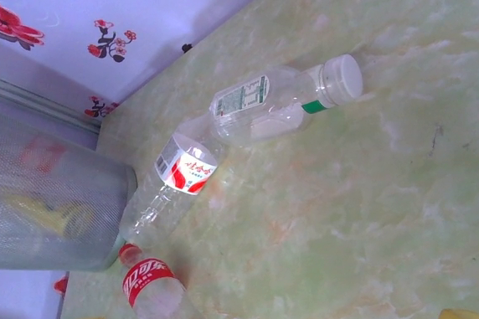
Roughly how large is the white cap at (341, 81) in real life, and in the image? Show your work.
True size: about 3.9 cm
Edge pixels: (334, 58), (349, 102)
Size in the image = sqrt((349 - 334)^2 + (102 - 58)^2) = 46 px
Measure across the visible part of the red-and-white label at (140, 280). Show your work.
True size: about 5.8 cm
Edge pixels: (124, 292), (165, 264)
Size in the image = sqrt((165 - 124)^2 + (292 - 264)^2) = 50 px
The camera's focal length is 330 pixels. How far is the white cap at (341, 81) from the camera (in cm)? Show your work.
Depth = focal length * true size / size in the image = 330 * 3.9 / 46 = 28.0 cm
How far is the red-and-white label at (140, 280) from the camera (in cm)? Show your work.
Depth = focal length * true size / size in the image = 330 * 5.8 / 50 = 38.3 cm
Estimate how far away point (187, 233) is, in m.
0.44
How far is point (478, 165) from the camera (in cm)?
22.6
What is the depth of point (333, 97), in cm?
28.6
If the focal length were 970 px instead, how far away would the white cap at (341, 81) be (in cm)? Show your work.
Depth = focal length * true size / size in the image = 970 * 3.9 / 46 = 82.2 cm
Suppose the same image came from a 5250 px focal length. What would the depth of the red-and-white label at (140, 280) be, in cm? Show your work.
Depth = focal length * true size / size in the image = 5250 * 5.8 / 50 = 609.0 cm
